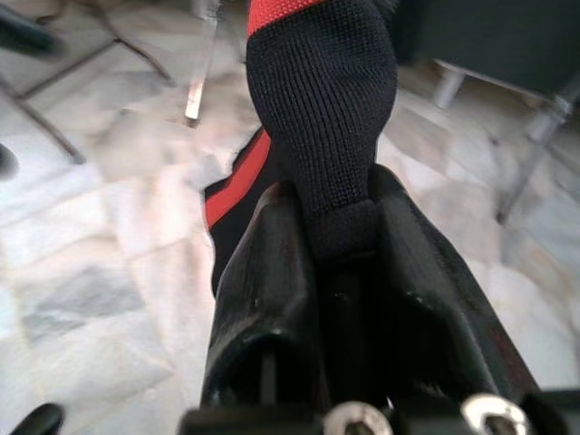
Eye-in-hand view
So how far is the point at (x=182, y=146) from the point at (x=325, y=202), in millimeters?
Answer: 1154mm
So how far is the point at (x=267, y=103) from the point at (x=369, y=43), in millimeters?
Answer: 24mm
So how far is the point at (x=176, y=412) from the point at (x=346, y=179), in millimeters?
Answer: 844mm
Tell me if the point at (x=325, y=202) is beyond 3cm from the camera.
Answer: Yes
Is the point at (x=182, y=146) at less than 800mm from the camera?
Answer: No
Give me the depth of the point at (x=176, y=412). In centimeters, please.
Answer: 75.5cm
